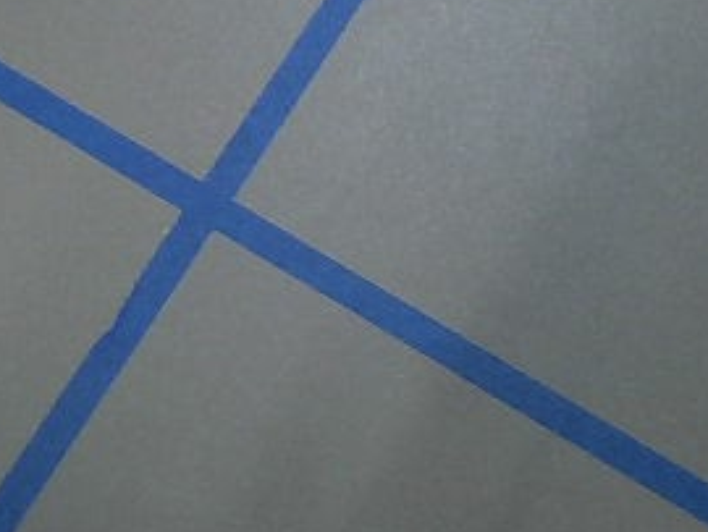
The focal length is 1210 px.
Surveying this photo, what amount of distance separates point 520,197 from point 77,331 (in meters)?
0.131

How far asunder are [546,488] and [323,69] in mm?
135

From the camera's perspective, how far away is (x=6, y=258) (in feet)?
1.078

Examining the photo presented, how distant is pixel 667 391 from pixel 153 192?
6.07 inches

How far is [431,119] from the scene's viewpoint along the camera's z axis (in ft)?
1.166

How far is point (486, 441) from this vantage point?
0.333 meters

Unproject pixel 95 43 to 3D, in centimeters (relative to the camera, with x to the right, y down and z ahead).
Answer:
(-7.4, -6.4, 34.8)

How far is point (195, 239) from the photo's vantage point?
0.337 meters

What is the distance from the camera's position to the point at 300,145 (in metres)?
0.348

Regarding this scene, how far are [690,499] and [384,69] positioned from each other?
0.149m

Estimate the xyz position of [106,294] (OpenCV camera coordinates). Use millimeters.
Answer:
(-68, 8, 330)

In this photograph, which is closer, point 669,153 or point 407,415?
point 407,415

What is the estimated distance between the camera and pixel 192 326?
330 millimetres

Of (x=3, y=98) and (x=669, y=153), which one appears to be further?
(x=669, y=153)

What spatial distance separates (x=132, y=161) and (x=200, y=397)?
7.0 cm

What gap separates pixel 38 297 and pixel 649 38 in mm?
195

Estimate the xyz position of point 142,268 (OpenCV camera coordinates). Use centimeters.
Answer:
(-5.8, 0.1, 33.3)

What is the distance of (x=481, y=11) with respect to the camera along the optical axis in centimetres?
36.6

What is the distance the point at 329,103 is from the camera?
0.353 metres

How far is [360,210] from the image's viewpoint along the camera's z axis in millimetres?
345
